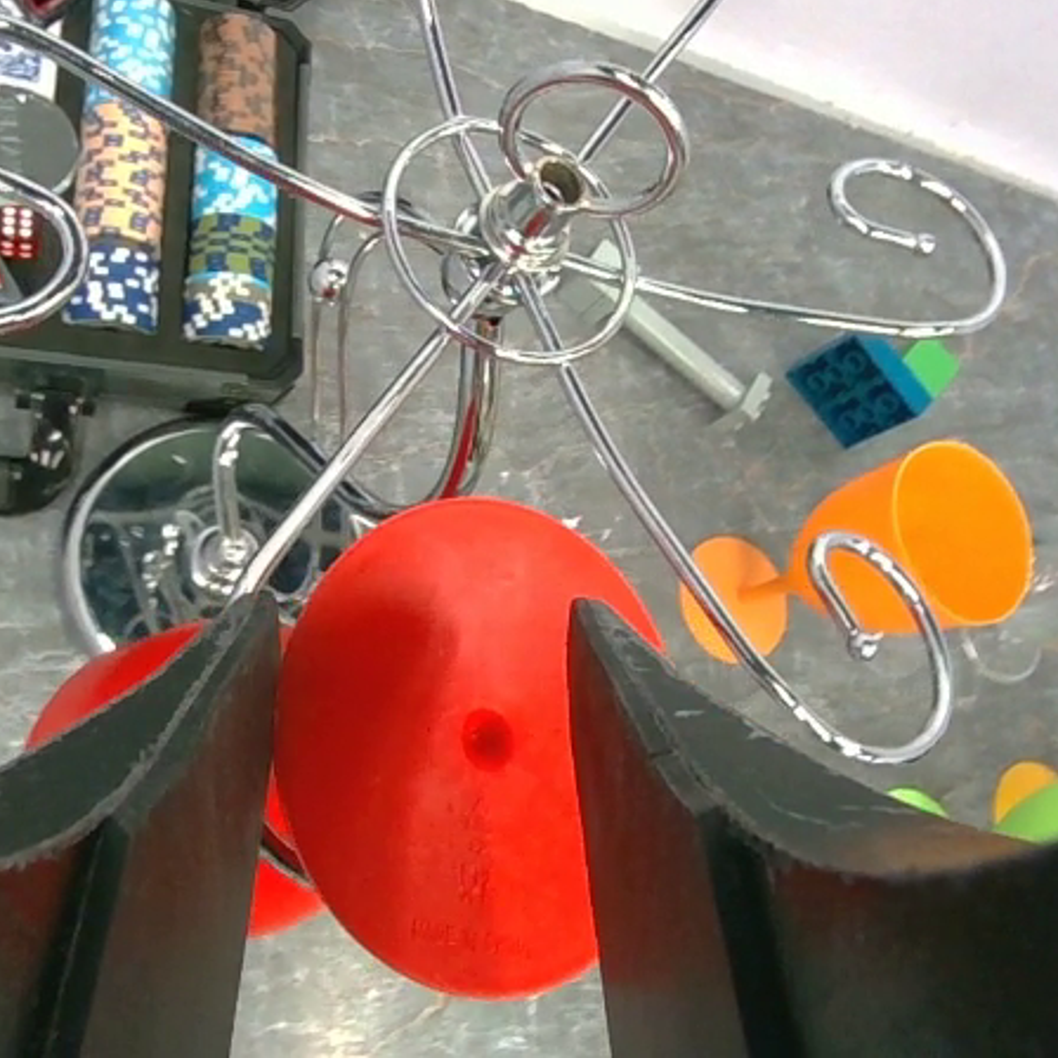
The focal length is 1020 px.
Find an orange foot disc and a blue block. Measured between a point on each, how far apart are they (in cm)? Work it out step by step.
Orange foot disc: at (426, 773), depth ≈ 14.9 cm
Blue block: at (851, 379), depth ≈ 62.6 cm
Gap in the image plane ≈ 27.6 cm
Depth gap = 62.6 - 14.9 = 47.7 cm
Distance = √(gap in the image plane² + depth gap²) = √(27.6² + 47.7²) = 55.1 cm
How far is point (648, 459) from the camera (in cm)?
60.2
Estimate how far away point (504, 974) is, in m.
0.147
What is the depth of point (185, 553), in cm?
46.3
